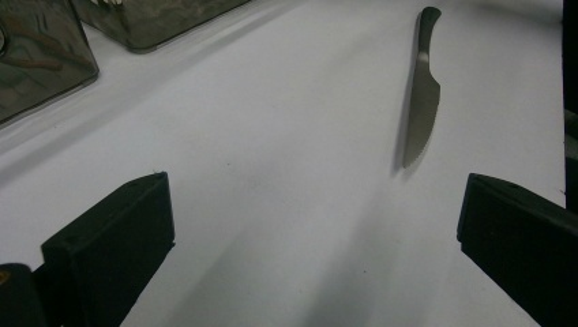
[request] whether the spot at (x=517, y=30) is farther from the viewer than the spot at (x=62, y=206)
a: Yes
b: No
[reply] a
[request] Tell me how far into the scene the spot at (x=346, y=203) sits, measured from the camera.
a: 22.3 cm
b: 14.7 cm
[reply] b
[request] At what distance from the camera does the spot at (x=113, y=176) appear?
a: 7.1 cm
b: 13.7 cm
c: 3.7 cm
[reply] b
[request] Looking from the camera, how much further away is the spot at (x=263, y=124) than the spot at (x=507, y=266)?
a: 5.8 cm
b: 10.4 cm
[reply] b
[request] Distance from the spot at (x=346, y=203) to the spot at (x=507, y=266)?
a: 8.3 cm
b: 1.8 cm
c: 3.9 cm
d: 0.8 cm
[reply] a
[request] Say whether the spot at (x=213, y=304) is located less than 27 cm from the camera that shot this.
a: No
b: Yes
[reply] b
